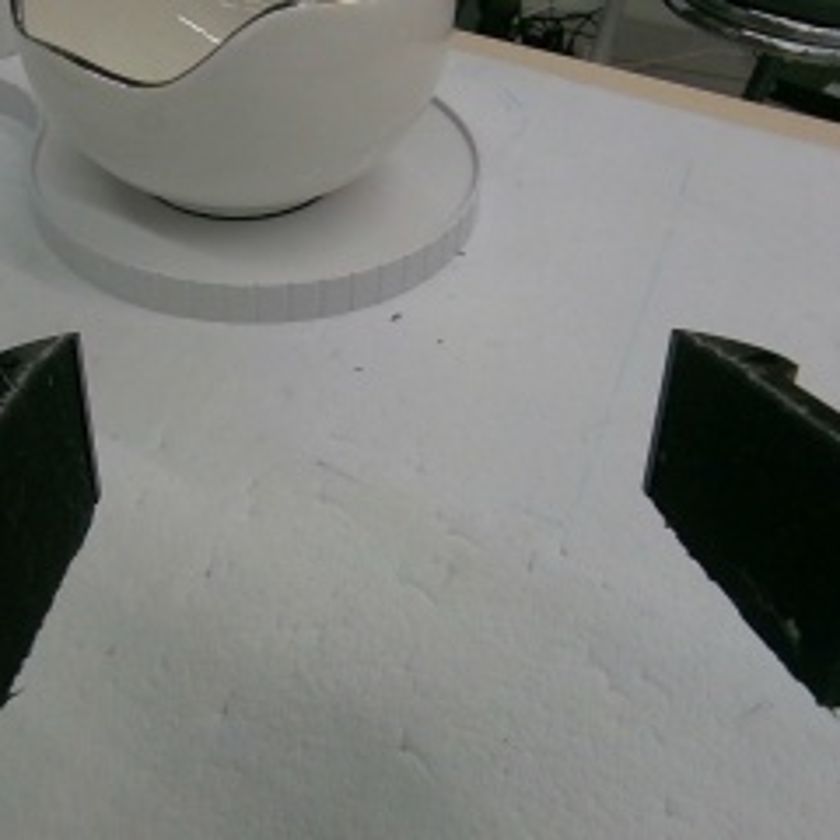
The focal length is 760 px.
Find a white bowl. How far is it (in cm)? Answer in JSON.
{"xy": [236, 103], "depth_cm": 19.5}
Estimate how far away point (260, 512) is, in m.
0.192
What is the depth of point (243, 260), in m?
0.241
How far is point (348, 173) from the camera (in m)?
0.232
